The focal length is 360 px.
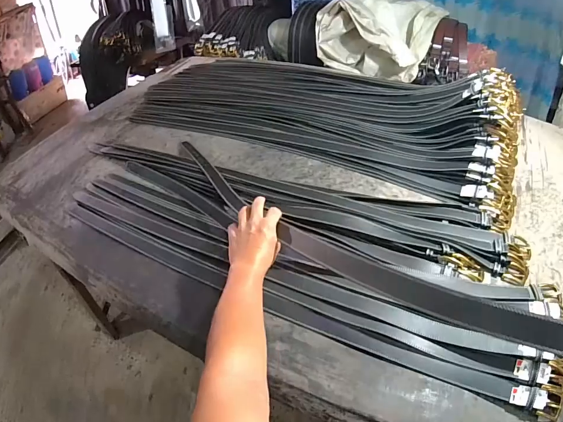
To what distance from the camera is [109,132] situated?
3.837 ft

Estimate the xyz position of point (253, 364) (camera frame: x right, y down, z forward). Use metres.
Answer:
(-0.033, 0.172, 0.378)

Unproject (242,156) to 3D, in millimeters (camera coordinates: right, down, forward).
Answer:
(-107, -152, 983)

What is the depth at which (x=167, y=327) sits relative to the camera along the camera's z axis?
0.602m

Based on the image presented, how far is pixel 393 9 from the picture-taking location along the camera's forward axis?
1.219 m

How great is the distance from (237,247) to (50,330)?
1.481 meters

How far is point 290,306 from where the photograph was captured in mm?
599

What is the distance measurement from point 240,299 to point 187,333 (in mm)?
201

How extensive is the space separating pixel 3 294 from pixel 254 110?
5.650 feet

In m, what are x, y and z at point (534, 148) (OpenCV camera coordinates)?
(0.817, -0.227, 0.955)

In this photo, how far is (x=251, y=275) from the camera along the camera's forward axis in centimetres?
51.5

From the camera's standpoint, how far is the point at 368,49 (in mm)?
1325

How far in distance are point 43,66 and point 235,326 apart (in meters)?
4.761

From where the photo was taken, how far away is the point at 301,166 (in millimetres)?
933

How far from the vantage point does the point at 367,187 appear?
850 mm

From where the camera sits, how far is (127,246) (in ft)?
2.402
